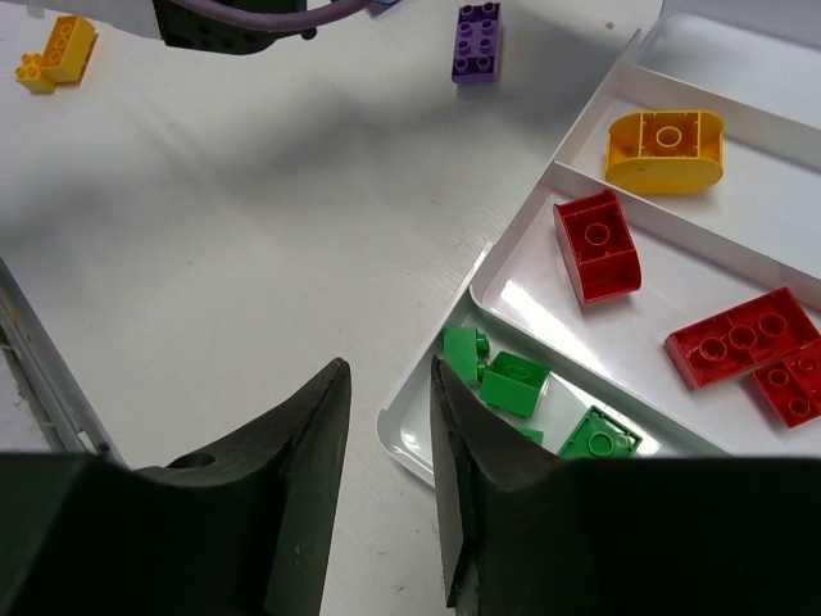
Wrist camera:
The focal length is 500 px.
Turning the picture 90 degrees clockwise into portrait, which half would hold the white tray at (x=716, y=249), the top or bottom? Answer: bottom
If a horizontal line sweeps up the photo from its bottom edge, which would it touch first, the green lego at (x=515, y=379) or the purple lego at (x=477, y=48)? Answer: the green lego
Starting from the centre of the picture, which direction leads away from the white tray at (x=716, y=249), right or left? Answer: left
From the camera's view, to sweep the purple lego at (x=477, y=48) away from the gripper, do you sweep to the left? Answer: no
